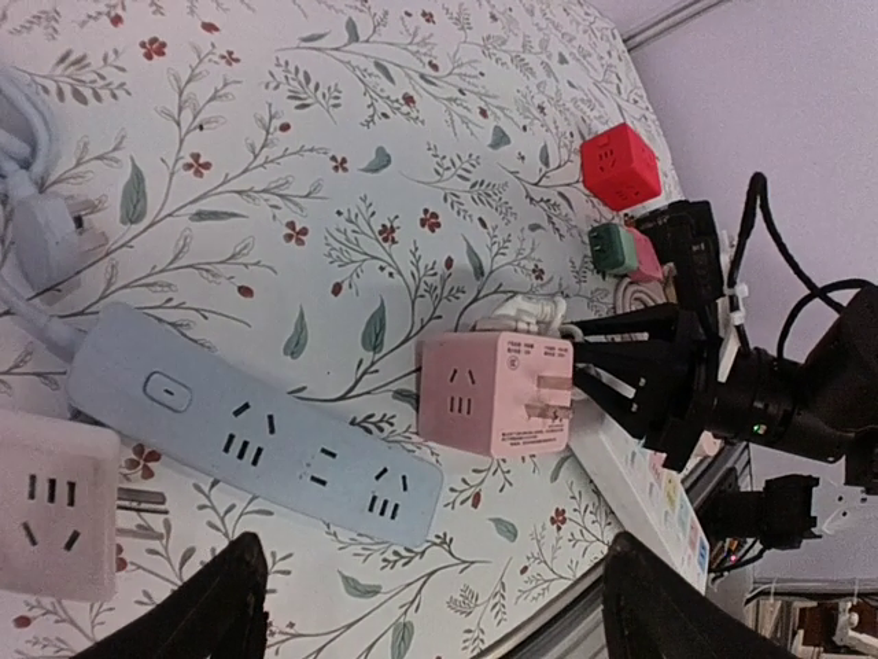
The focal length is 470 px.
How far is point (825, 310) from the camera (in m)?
0.54
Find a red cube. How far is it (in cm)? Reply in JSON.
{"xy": [620, 165], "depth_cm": 39.8}
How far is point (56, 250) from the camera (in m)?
0.13
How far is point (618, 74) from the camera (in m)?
0.59
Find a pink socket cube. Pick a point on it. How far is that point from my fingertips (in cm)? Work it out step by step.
Where the fingertips would meet: pixel (436, 565), depth ≈ 9.3 cm
Pink socket cube: pixel (495, 387), depth ≈ 21.1 cm
Ahead = object depth - fingertip depth = 21.1 - 9.3 = 11.8 cm
Right of the fingertips ≈ 2.8 cm
Down from the fingertips ≈ -2.3 cm
Distance = √(ahead² + right² + down²) = √(11.8² + 2.8² + (-2.3)²) = 12.3 cm
